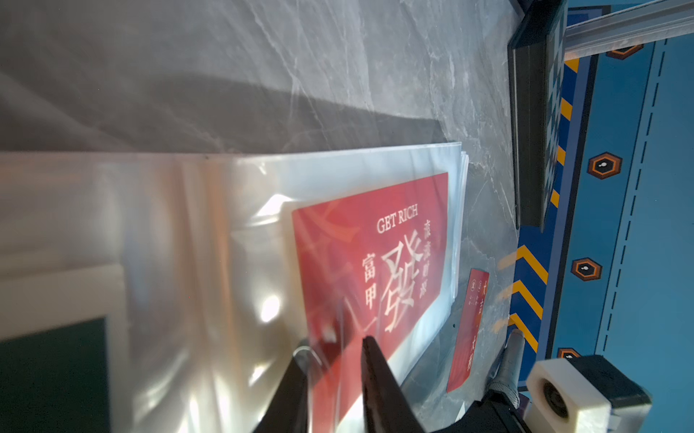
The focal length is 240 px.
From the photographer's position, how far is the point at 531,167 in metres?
0.38

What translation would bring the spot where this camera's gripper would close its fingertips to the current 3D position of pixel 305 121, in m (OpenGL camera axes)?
(-0.015, 0.088, -0.012)

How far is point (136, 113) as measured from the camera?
6.8 centimetres

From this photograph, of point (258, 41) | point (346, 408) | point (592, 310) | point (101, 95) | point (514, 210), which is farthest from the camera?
point (592, 310)

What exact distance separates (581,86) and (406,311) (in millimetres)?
598

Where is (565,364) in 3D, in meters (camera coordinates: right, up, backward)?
(0.151, -0.095, -0.161)

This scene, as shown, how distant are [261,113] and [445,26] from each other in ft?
0.57

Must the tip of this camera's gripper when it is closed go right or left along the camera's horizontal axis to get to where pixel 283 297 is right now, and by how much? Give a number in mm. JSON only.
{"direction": "left", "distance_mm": 20}

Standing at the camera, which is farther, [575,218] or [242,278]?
[575,218]

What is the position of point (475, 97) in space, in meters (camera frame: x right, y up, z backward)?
(0.137, 0.109, -0.243)

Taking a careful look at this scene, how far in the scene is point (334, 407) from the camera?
10.9cm

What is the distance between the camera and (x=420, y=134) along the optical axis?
0.580 feet

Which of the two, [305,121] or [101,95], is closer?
[101,95]

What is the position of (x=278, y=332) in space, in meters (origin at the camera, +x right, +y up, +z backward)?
(-0.022, -0.040, -0.087)

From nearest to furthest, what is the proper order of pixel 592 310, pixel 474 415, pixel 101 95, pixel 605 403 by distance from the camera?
pixel 101 95 → pixel 605 403 → pixel 474 415 → pixel 592 310

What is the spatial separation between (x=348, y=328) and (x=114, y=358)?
0.08m

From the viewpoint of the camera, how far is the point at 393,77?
0.480 feet

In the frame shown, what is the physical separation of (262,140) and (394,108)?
9.3 cm

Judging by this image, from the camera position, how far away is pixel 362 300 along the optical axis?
11.8 centimetres

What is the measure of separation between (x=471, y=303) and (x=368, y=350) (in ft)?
0.95

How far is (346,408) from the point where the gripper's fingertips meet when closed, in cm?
4.3

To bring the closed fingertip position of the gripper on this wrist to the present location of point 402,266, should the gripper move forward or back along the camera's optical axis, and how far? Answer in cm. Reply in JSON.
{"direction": "forward", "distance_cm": 4.9}

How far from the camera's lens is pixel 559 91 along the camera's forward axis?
38.5 centimetres

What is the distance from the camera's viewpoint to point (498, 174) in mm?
334

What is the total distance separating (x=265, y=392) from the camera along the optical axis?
8.6cm

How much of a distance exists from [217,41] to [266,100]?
0.072ft

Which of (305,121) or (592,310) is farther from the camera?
(592,310)
